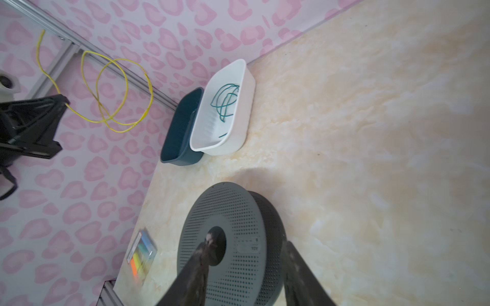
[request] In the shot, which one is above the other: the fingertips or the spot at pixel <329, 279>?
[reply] the fingertips
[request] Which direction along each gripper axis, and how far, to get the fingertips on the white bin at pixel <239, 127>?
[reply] left by 1 centimetre, down by 4 centimetres, forward by 31 centimetres
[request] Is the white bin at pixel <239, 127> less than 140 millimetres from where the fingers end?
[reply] no
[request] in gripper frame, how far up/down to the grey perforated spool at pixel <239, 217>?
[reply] down by 12 centimetres
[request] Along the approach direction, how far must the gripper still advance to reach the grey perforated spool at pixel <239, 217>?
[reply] ~14 centimetres
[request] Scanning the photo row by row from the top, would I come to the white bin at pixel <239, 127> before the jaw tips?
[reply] yes
